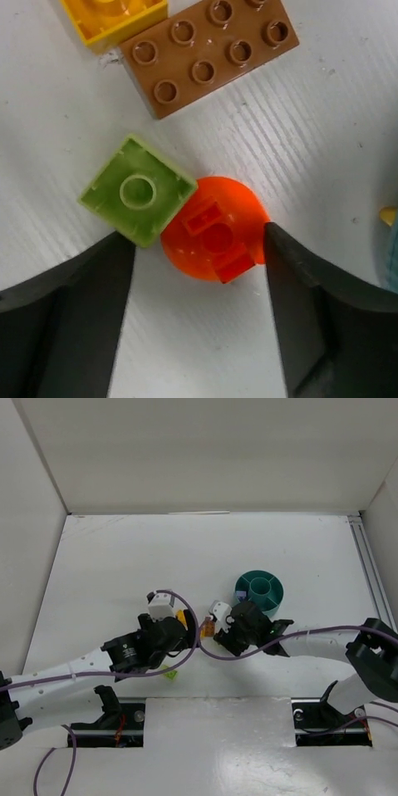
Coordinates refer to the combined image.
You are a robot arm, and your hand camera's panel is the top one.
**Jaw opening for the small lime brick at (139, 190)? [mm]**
31 millimetres

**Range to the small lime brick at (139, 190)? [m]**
Depth: 0.131 metres.

